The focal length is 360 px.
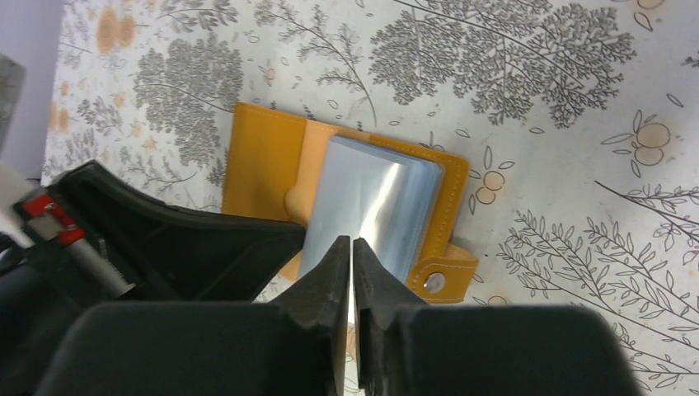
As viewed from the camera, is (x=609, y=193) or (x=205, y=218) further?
(x=205, y=218)

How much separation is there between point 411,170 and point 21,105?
1.809 ft

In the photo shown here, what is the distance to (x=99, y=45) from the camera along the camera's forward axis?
376mm

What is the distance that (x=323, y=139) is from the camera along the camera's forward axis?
20.6 centimetres

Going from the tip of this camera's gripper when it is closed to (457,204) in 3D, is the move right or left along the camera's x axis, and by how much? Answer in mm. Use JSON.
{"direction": "right", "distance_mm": 51}

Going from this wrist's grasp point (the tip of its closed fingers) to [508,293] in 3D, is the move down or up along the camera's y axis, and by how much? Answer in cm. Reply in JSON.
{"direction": "down", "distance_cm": 2.5}

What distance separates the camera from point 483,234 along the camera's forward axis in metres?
0.172

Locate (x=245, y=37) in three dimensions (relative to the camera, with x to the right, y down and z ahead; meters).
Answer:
(-0.078, -0.119, 0.256)

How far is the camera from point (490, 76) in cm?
16.8

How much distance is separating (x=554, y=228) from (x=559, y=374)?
0.144m

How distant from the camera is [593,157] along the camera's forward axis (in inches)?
5.79

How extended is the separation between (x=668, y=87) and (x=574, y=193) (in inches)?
1.98

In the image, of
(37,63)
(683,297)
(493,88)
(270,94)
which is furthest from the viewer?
(37,63)

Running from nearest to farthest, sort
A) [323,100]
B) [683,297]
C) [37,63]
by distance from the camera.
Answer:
[683,297] < [323,100] < [37,63]

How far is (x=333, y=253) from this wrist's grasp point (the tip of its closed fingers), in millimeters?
29

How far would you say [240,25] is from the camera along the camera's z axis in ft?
0.848

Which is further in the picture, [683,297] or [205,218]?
[205,218]

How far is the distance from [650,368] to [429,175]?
11.7 cm

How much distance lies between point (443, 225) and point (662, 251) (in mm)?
85

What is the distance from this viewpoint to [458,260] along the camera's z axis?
169 mm

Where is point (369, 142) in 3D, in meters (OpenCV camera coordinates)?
(0.009, -0.032, 0.190)

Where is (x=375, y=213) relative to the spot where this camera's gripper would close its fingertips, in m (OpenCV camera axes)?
(0.013, -0.012, 0.037)

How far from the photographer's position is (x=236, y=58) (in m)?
0.261

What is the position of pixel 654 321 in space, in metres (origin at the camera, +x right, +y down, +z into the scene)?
(0.118, 0.047, 0.138)

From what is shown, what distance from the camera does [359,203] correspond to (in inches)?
7.59

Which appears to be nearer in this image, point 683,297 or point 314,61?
point 683,297

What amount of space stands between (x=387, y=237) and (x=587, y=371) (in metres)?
0.152
